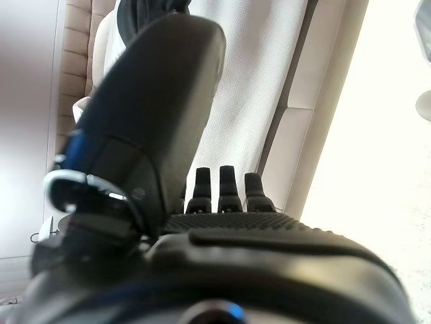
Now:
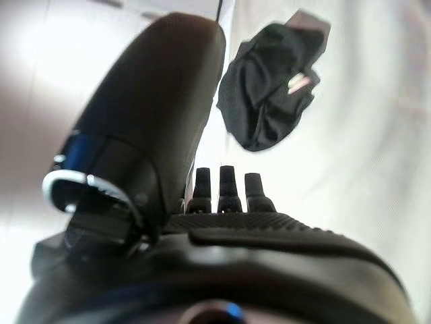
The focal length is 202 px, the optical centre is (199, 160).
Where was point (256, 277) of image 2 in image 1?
on the gripper
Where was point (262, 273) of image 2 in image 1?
on the gripper
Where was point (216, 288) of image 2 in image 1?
on the gripper
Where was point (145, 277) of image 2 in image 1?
on the gripper
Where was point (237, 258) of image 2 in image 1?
on the gripper
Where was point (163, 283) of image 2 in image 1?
on the gripper
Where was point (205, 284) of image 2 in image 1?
on the gripper
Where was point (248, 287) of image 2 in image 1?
on the gripper
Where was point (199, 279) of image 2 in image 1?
on the gripper
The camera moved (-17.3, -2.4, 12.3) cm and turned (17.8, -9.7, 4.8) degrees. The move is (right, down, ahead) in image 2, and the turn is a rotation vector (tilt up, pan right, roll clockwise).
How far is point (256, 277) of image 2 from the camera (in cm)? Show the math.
In image 1: it moves with the camera, so can't triangulate
Depth by eye ≈ 4.8 cm
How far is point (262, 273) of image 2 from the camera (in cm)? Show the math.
In image 1: it moves with the camera, so can't triangulate
Depth by eye ≈ 4.8 cm
